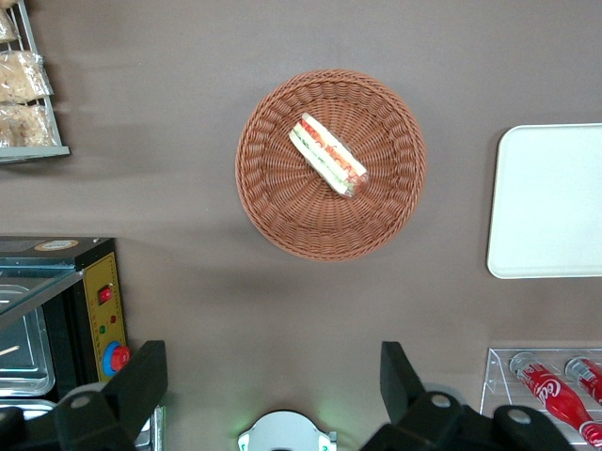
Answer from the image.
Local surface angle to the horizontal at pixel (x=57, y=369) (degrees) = 19
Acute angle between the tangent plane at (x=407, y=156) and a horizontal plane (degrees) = 60
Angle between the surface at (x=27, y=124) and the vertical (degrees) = 83
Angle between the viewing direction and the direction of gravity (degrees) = 13
